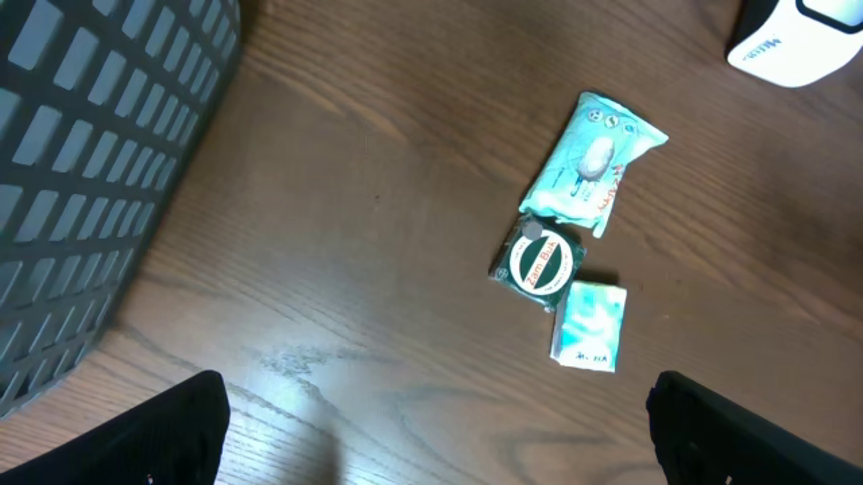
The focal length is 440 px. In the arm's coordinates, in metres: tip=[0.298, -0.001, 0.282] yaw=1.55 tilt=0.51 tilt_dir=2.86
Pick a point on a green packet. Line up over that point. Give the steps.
Green packet: pixel (537, 262)
Spot straight below the gripper: (385, 293)
Gap right in the image ≈ 0.128 m
Gap up in the image ≈ 0.030 m
Image right, in the arm's axes = (cos(yaw), sin(yaw)) = (cos(1.55), sin(1.55)) = (0.021, 1.000)
Image up, in the arm's axes = (-sin(yaw), cos(yaw)) = (-1.000, 0.021)
Move = gap right · image right + gap up · image up = 0.128 · (0.021, 1.000) + 0.030 · (-1.000, 0.021) = (-0.027, 0.129) m
Goal = tip + move = (0.298, -0.001) + (-0.027, 0.129) = (0.271, 0.128) m
Length of the move = √((-0.027)² + 0.129²) = 0.132 m
Lined up to begin with (within 0.02 m)? 0.132 ≥ 0.02, so no
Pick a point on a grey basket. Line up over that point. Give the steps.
Grey basket: pixel (117, 68)
Spot straight below the gripper: (385, 293)
Gap right in the image ≈ -0.139 m
Gap up in the image ≈ 0.123 m
Image right, in the arm's axes = (cos(yaw), sin(yaw)) = (cos(1.55), sin(1.55)) = (0.021, 1.000)
Image up, in the arm's axes = (-sin(yaw), cos(yaw)) = (-1.000, 0.021)
Move = gap right · image right + gap up · image up = -0.139 · (0.021, 1.000) + 0.123 · (-1.000, 0.021) = (-0.126, -0.136) m
Goal = tip + move = (0.298, -0.001) + (-0.126, -0.136) = (0.172, -0.137) m
Length of the move = √((-0.126)² + (-0.136)²) = 0.185 m
Lined up to begin with (within 0.02 m)? 0.185 ≥ 0.02, so no
